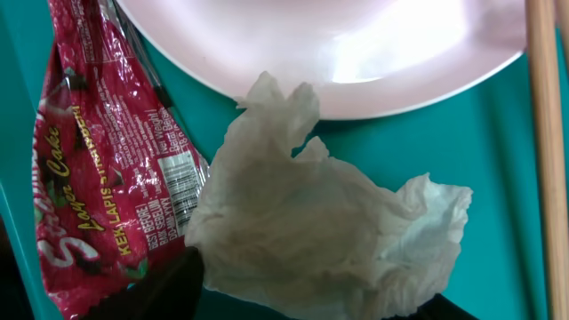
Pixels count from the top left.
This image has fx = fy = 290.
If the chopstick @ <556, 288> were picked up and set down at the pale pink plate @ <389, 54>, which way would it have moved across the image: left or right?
left
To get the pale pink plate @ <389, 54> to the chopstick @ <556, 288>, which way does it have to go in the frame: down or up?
down
